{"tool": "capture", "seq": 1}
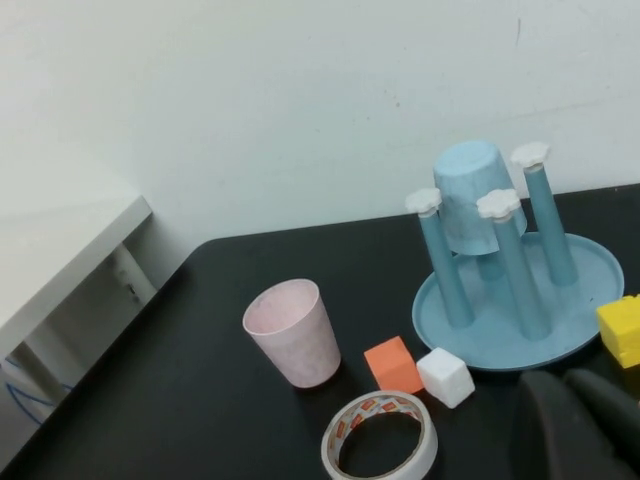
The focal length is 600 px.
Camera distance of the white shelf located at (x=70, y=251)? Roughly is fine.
Looks like 36in.
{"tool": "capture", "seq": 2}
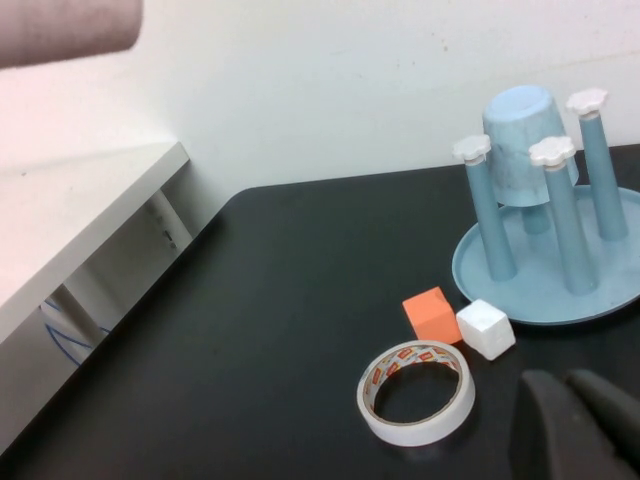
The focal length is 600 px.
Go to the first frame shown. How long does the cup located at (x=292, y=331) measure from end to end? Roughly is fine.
Looks like 4in.
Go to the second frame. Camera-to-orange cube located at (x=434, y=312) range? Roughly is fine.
I'd estimate 19in.
